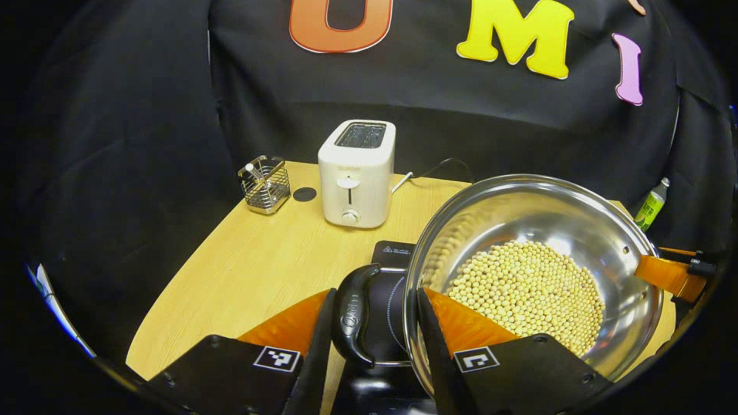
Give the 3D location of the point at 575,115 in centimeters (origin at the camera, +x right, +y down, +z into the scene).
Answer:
(63.7, -30.7, 50.7)

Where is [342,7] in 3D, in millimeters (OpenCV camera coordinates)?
(-82, -569, 422)

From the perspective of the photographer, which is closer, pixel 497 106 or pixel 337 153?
pixel 337 153

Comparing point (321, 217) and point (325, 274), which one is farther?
point (321, 217)

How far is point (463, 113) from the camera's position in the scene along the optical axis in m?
0.581

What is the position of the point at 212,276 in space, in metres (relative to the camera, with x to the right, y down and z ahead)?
(-0.262, 0.136, 0.337)

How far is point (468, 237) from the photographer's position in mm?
216

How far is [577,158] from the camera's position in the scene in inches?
23.59

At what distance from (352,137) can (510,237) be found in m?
0.332

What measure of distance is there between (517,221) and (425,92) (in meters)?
0.491

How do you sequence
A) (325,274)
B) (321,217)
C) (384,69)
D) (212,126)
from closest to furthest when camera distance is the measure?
(325,274)
(321,217)
(384,69)
(212,126)

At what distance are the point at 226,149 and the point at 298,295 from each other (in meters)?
0.620

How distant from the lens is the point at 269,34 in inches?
18.51

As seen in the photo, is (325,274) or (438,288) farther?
(325,274)

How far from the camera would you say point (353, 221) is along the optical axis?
433 millimetres

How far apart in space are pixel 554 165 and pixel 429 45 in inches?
22.90

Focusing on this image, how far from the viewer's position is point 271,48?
500 millimetres

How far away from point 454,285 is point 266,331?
0.538ft

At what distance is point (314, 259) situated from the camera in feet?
1.288

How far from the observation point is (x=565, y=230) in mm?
210

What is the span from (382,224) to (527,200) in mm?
298

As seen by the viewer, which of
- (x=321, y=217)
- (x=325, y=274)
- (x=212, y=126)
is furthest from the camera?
(x=212, y=126)

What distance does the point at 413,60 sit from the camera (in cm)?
51.0
